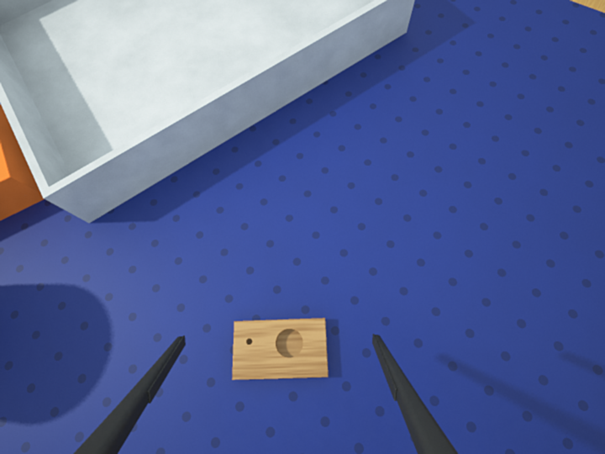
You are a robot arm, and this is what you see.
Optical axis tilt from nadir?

20°

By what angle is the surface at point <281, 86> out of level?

90°

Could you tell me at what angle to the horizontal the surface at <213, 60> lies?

0°

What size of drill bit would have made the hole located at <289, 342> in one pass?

2 centimeters

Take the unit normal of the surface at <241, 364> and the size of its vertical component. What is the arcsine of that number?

90°

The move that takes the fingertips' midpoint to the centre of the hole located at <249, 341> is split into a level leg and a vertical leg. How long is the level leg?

3 centimeters

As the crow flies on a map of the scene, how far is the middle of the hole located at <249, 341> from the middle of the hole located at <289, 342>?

3 centimeters

